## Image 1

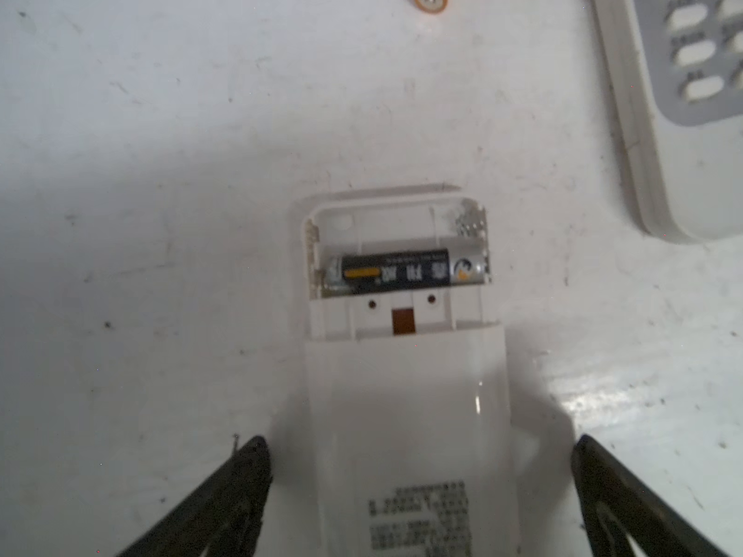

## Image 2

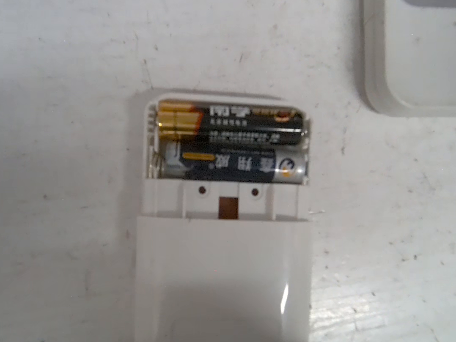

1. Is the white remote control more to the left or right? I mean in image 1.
right
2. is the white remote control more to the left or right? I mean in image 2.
right
